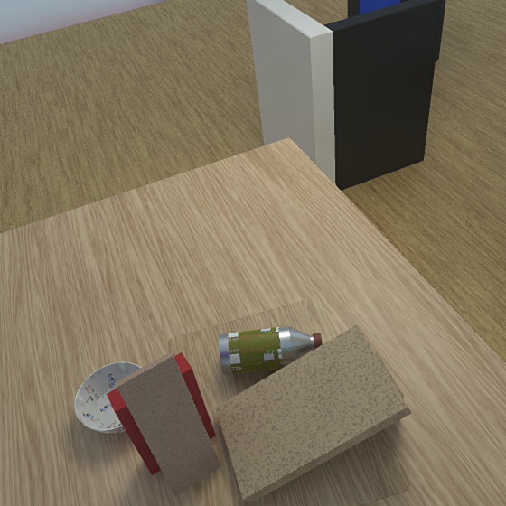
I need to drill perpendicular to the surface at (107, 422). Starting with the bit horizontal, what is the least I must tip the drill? 90°
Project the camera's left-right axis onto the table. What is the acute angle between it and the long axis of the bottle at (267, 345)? 3°
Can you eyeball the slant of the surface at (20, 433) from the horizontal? 0°
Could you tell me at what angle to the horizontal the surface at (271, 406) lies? 20°
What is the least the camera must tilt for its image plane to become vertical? 43°
